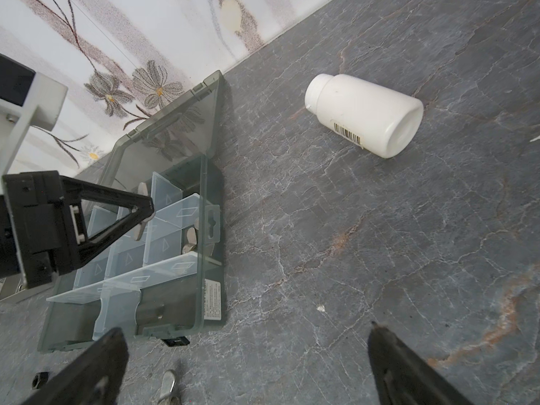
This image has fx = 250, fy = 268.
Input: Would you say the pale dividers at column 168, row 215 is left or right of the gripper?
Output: Left.
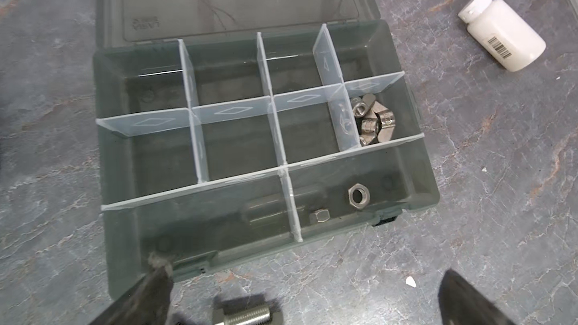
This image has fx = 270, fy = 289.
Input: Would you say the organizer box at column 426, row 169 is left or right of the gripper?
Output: Right.
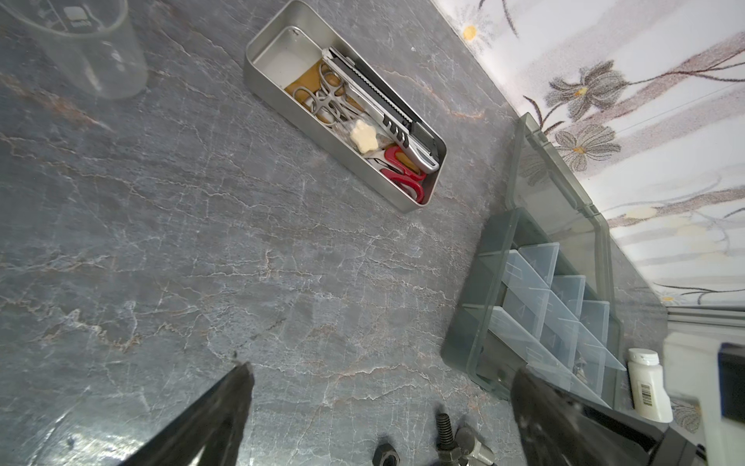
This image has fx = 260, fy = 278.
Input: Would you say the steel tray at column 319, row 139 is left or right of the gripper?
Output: Left.
